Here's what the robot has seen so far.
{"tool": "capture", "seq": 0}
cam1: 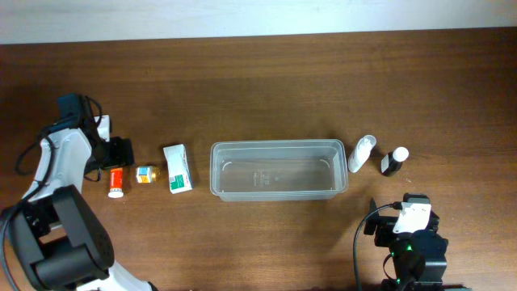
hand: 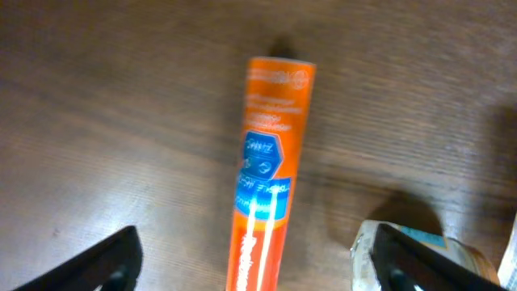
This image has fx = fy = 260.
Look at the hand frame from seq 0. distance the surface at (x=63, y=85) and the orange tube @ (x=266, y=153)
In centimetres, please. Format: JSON {"answer_cm": 11.8}
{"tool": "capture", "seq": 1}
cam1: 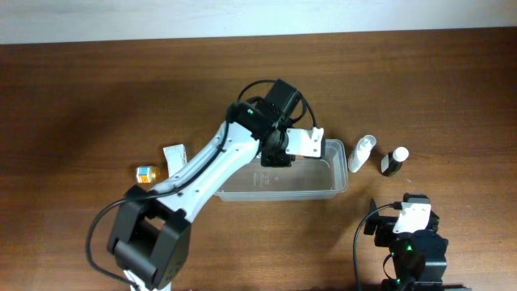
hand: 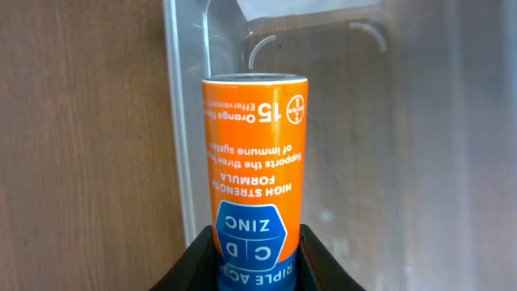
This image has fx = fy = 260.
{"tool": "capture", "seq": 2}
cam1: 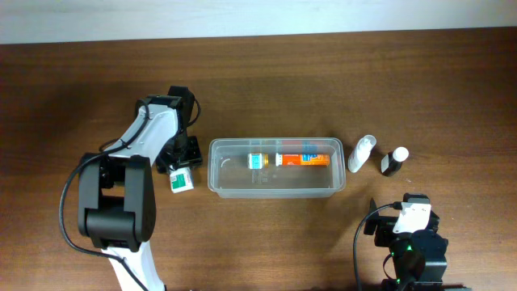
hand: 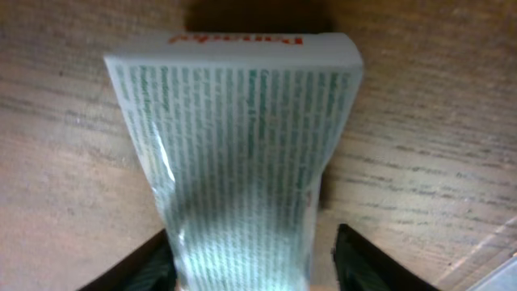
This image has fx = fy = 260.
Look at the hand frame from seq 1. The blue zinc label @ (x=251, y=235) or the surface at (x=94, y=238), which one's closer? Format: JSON {"answer": "blue zinc label @ (x=251, y=235)"}
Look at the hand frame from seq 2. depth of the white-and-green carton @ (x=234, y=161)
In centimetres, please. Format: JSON {"answer_cm": 6.3}
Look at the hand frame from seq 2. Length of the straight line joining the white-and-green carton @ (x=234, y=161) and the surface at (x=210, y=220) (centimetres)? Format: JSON {"answer_cm": 2.1}
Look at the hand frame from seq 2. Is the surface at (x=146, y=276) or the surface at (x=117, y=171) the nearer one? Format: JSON {"answer": "surface at (x=146, y=276)"}
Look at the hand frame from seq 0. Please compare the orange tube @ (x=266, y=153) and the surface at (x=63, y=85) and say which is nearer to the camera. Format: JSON {"answer": "orange tube @ (x=266, y=153)"}
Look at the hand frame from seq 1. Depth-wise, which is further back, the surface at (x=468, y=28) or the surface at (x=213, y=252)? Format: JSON {"answer": "surface at (x=468, y=28)"}
